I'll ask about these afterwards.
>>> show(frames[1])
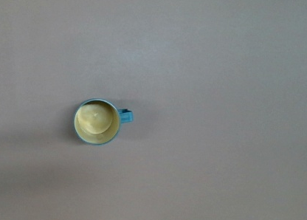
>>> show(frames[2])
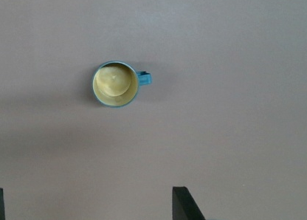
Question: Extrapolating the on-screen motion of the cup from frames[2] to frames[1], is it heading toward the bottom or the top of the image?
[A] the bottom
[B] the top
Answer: A

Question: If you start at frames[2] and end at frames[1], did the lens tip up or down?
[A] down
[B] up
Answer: B

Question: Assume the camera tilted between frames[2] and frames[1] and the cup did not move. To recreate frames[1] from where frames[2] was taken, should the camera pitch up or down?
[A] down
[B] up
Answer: B

